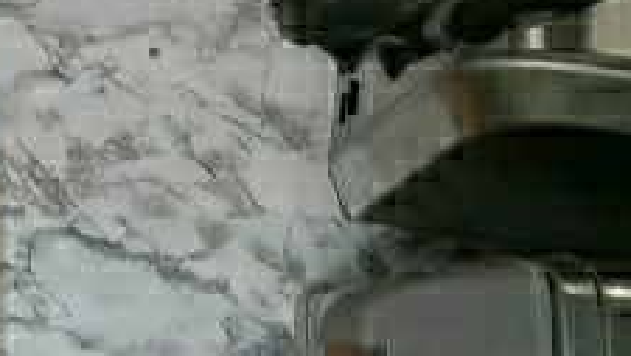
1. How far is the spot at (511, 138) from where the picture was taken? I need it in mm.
~299 mm
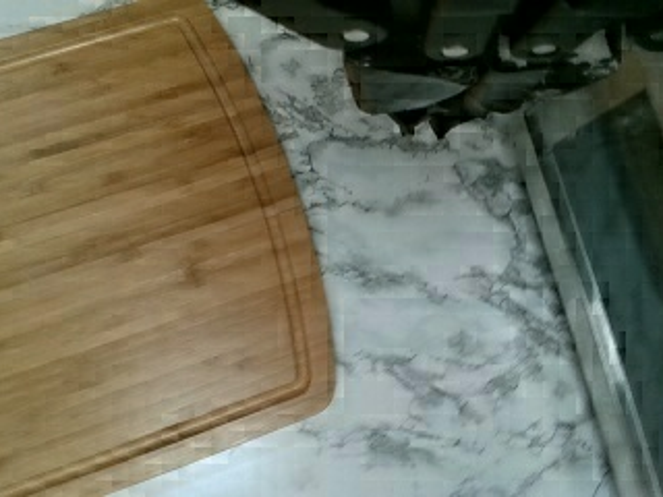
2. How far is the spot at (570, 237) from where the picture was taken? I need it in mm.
~397 mm
